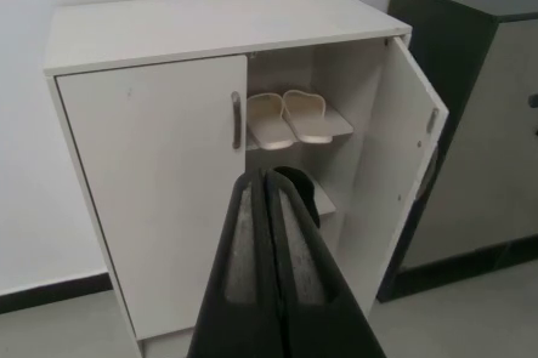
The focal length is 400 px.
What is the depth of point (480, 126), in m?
0.869
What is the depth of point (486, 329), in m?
1.222
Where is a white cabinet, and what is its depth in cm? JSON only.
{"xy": [208, 30], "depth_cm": 63.4}
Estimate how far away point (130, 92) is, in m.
0.583
